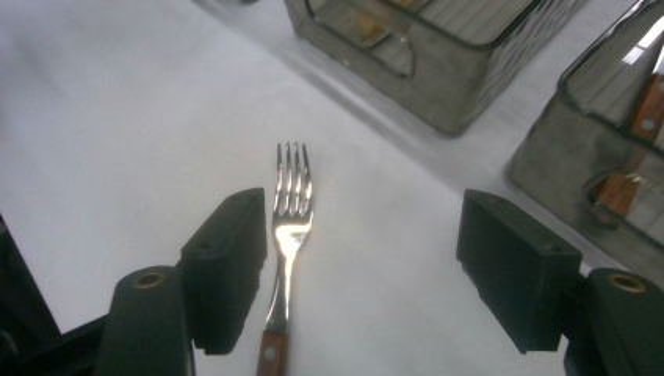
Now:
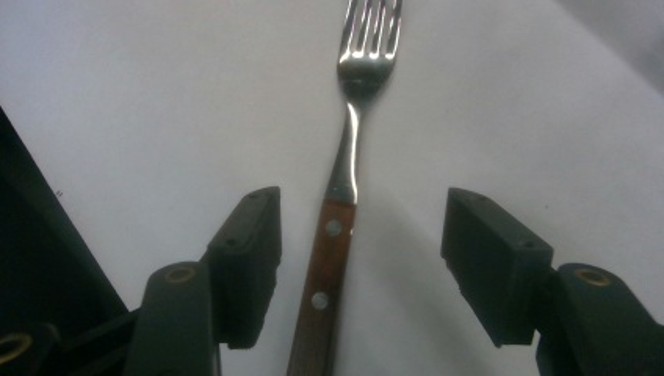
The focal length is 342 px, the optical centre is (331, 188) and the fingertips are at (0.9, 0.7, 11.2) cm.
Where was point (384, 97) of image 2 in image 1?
[307, 244]
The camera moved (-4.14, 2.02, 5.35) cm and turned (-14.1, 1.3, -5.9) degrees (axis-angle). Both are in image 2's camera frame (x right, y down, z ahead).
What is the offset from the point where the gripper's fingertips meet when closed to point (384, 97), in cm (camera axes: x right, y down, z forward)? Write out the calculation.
Same point in image 1: (307, 244)
Lens distortion: small
With the camera's turn undone = (307, 244) rotated by (14.1, -1.3, 5.9) degrees = (298, 156)
Disparity in x = 298 - 384 = -86 px
Pixels from centre = 298 - 331 = -33 px
Depth = (focal length * move right - pixels from centre * move ahead) / disparity = (342 * (-4.14) - (-33) * 5.35) / (-86) = (-1415.88 - (-176.55)) / (-86) = -1239.33 / (-86) = 14.4 cm
Right of the camera = (x - centre x) * depth / focal length = (384 - 331) * 14.4 / 342 = 2.2 cm
Down from the camera = (y - centre y) * depth / focal length = (97 - 188) * 14.4 / 342 = -3.8 cm
Offset = (right, down, depth) - fingertips = (2.2, -3.8, 14.4) - (0.9, 0.7, 11.2) = (1.3, -4.5, 3.2) cm
Between the fingers? no
